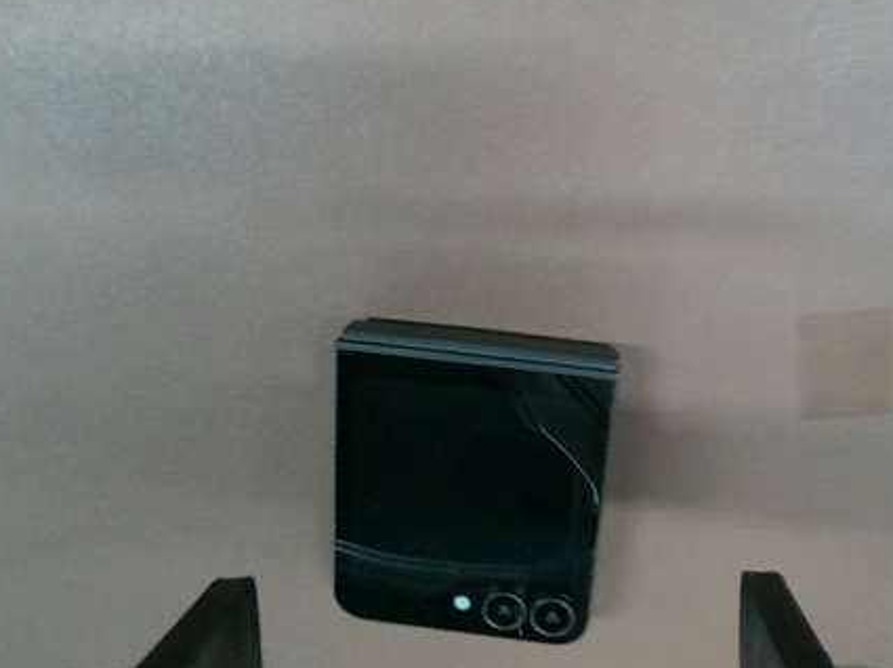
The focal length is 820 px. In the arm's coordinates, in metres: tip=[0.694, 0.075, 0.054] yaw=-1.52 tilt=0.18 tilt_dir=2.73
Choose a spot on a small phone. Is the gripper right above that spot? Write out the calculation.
Small phone: pixel (471, 431)
Where the gripper would land: (530, 477)
Gap right in the image ≈ -0.015 m
Gap up in the image ≈ 0.013 m
Image right, in the arm's axes = (cos(yaw), sin(yaw)) = (cos(-1.52), sin(-1.52)) = (0.051, -0.999)
Image up, in the arm's axes = (-sin(yaw), cos(yaw)) = (0.999, 0.051)
Move = gap right × image right + gap up × image up = -0.015 × (0.051, -0.999) + 0.013 × (0.999, 0.051) = (0.012, 0.016) m
New position = tip + move = (0.694, 0.075) + (0.012, 0.016) = (0.706, 0.091) m
Length of the move = √(0.012² + 0.016²) = 0.02000 m
Lined up (within 0.02 m)? 0.02000 ≥ 0.02, so no
